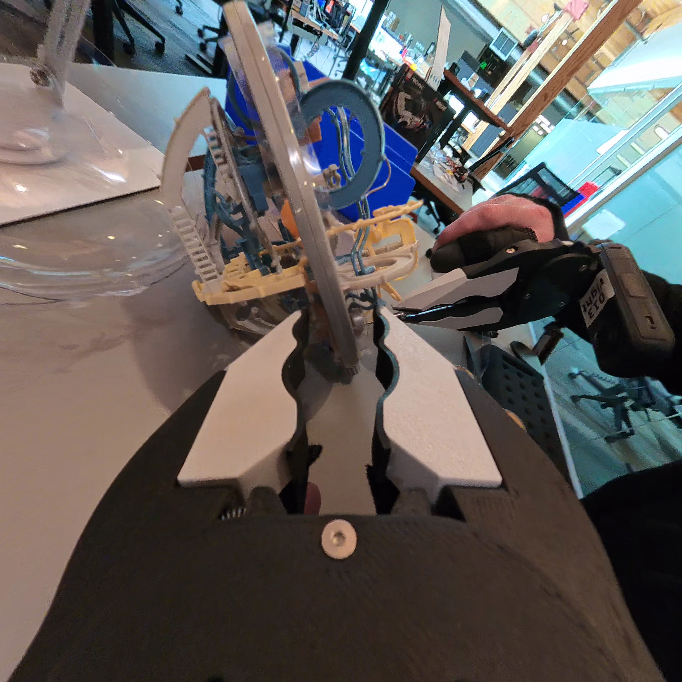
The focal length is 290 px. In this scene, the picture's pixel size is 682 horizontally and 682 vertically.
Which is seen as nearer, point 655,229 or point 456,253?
point 456,253

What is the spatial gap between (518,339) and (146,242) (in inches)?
23.10

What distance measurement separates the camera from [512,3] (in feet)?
15.230

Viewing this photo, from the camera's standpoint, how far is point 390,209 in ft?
0.612

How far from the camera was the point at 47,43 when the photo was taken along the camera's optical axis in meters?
0.234

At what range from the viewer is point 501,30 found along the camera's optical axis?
15.622ft

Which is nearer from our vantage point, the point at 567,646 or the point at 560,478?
the point at 567,646

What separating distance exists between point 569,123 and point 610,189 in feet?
8.194

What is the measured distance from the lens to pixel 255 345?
0.105 m

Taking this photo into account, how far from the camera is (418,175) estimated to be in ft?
4.674

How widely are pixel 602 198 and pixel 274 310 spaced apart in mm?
4593

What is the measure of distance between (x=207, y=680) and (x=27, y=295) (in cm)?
22.9

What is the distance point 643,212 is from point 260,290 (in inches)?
184.23

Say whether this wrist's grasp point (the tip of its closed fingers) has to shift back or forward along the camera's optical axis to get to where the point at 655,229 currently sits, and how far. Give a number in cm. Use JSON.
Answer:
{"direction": "forward", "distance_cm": 284.3}

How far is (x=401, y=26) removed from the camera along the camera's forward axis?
4.626 metres

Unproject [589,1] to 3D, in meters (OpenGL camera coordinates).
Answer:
(3.685, 5.033, -4.243)

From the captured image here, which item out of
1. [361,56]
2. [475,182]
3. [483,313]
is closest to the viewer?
[483,313]

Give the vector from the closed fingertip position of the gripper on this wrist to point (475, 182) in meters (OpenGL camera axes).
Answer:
(0.996, 1.159, -1.968)

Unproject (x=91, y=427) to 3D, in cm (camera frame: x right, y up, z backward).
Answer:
(-13.3, -4.6, -15.3)

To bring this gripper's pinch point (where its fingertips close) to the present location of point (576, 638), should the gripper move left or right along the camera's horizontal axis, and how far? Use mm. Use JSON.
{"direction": "right", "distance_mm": 32}

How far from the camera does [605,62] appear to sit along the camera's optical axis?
4.674 m

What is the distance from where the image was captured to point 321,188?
0.117 metres

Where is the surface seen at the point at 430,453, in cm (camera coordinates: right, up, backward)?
(2.1, -2.7, -6.7)

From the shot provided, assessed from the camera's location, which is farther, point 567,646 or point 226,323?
point 226,323

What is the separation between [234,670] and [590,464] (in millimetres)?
2794

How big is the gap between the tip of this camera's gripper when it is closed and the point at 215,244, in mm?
87

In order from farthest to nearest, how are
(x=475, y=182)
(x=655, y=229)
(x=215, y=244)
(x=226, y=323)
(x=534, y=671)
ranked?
(x=655, y=229) → (x=475, y=182) → (x=226, y=323) → (x=215, y=244) → (x=534, y=671)
